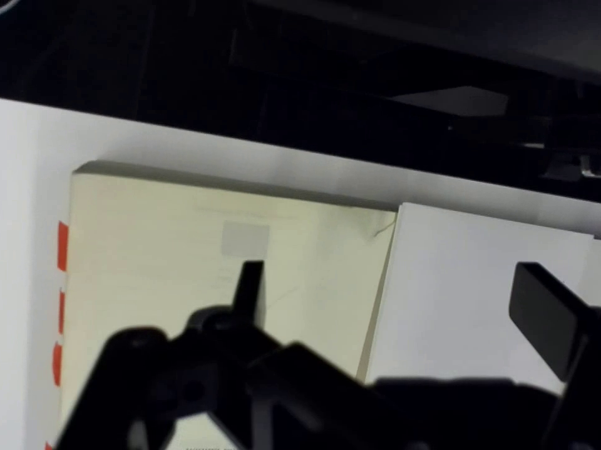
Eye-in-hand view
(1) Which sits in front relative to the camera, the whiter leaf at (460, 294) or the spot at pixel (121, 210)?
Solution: spot at pixel (121, 210)
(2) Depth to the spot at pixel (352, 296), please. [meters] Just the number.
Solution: 0.276
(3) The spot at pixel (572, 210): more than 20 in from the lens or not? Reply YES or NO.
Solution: NO.
